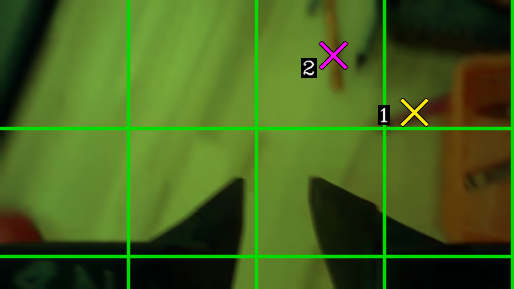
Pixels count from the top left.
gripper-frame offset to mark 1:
105mm to the right / 14mm up / 93mm forward
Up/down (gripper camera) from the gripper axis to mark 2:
up
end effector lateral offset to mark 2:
50mm to the right
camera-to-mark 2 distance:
211mm
